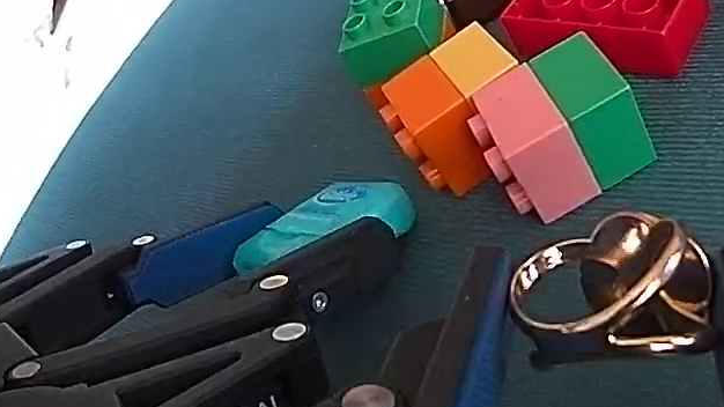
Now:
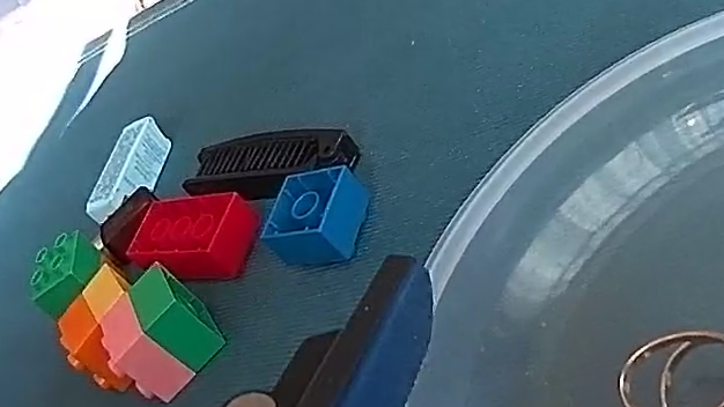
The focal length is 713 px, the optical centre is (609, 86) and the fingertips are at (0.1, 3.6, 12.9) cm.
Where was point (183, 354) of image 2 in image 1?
[599, 164]
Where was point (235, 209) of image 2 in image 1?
out of view
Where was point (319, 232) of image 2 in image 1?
out of view
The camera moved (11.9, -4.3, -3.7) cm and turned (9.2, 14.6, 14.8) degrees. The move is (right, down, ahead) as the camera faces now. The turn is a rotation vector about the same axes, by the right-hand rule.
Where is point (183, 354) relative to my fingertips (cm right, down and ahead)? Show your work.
Match in image 1: (599, 164)
Lens distortion: too large to triangulate
Estimated depth ≈ 21.9 cm
Right of the camera ≈ -16.0 cm
Down from the camera ≈ 10.1 cm
Offset = (right, down, depth) - fingertips = (-16.0, 10.1, 21.9) - (0.1, 3.6, 12.9) = (-16.1, 6.5, 9.0) cm
Between the fingers? no
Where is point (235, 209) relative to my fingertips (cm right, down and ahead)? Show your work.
Match in image 1: out of view, so can't triangulate
Estimated depth ≈ 25.9 cm
Right of the camera ≈ -15.3 cm
Down from the camera ≈ 5.0 cm
Offset = (right, down, depth) - fingertips = (-15.3, 5.0, 25.9) - (0.1, 3.6, 12.9) = (-15.4, 1.4, 13.0) cm
Between the fingers? no
